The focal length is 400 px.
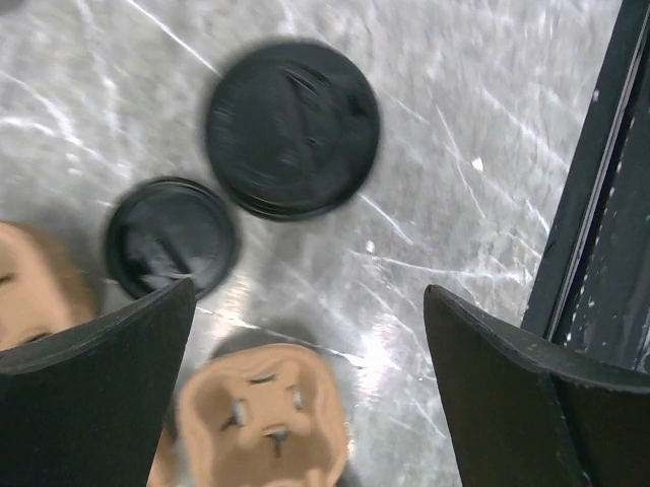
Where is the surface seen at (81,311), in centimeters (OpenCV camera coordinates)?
(-14.7, 4.0, 23.9)

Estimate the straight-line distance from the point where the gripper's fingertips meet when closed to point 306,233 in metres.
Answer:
0.155

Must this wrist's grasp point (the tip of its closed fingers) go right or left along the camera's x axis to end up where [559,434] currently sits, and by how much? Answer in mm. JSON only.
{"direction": "right", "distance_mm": 44}

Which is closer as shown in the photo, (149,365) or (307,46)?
(149,365)

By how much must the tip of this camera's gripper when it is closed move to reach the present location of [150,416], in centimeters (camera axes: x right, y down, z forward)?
(-4.4, 3.2, -3.5)

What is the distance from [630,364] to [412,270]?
19.2cm

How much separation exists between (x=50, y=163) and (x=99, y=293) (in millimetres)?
102

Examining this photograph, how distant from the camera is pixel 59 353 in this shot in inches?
3.17

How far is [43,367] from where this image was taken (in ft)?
0.234

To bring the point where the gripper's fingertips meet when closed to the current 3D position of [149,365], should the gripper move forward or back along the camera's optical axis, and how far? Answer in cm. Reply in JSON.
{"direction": "back", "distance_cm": 3.7}

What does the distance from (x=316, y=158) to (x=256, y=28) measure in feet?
0.579

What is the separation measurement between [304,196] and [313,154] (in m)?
0.020

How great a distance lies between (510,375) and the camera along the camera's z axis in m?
0.080

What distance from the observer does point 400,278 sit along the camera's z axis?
12.04 inches

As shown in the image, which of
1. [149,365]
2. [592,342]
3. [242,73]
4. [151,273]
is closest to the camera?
[149,365]

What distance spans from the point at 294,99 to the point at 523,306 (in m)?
0.244

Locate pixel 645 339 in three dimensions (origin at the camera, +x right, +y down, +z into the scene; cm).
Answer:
(25.6, 7.4, 31.3)

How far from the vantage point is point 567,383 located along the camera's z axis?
2.45 inches

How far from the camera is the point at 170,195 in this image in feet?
0.953

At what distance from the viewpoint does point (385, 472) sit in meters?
0.305

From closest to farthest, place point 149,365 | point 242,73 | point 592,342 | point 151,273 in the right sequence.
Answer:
point 149,365
point 242,73
point 151,273
point 592,342

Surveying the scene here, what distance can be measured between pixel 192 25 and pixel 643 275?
0.402 metres

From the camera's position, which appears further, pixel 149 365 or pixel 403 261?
pixel 403 261

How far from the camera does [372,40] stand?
0.304 m

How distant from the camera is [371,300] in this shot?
30.4 centimetres

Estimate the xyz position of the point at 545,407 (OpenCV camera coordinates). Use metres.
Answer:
(0.038, 0.028, 0.067)

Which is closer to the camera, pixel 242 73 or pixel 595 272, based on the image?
pixel 242 73
